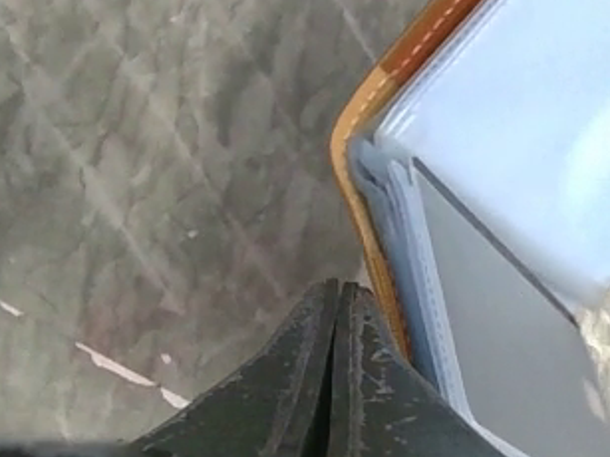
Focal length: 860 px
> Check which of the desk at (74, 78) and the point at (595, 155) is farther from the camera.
desk at (74, 78)
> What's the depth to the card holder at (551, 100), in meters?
0.168
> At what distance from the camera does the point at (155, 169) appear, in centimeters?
25.1
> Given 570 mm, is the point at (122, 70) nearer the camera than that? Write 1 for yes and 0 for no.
1
